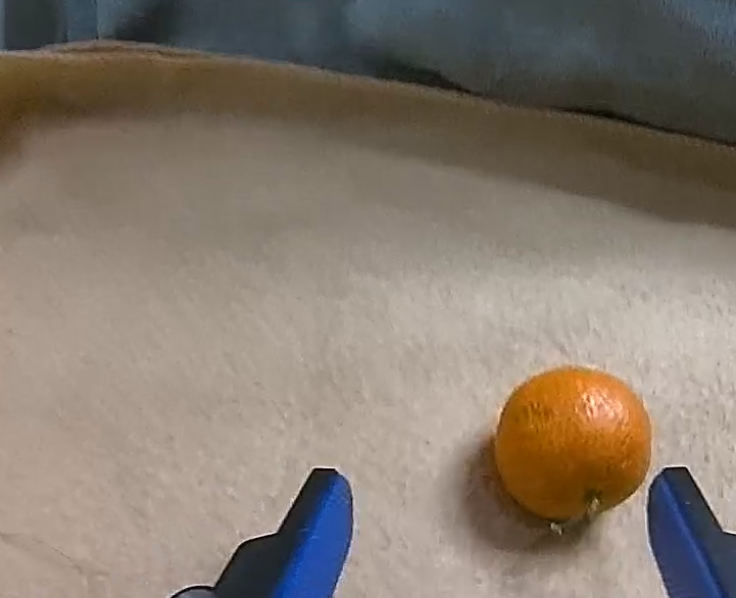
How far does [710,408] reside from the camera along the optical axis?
15.8 centimetres

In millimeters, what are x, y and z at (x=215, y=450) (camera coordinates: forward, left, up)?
(147, 38, -36)

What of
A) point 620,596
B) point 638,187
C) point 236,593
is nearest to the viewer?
point 236,593

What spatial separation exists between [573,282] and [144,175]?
143 millimetres

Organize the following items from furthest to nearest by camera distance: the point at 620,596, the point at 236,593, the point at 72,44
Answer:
the point at 72,44, the point at 620,596, the point at 236,593

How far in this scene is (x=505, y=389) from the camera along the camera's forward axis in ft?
0.527

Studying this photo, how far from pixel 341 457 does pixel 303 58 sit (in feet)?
0.462

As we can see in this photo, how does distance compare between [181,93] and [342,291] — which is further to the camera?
[181,93]

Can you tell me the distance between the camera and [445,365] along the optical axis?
0.164 m

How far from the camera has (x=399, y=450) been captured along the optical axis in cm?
14.9

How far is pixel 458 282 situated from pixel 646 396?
0.063 metres

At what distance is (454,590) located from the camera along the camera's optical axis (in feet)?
0.423

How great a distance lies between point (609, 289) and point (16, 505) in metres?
0.179

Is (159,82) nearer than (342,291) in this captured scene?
No

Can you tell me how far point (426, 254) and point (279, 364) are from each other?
5.6 cm

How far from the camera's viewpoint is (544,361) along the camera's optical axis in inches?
6.53

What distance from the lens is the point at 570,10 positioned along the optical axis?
179 mm

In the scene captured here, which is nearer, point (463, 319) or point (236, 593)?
point (236, 593)

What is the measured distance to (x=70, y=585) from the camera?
123 millimetres

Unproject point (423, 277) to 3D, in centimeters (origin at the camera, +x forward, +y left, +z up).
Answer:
(18.1, -1.6, 0.6)

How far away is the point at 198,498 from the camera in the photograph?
13.9 cm

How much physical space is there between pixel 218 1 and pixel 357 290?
12.2cm

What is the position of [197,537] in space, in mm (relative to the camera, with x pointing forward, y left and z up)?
(134, 41, -53)
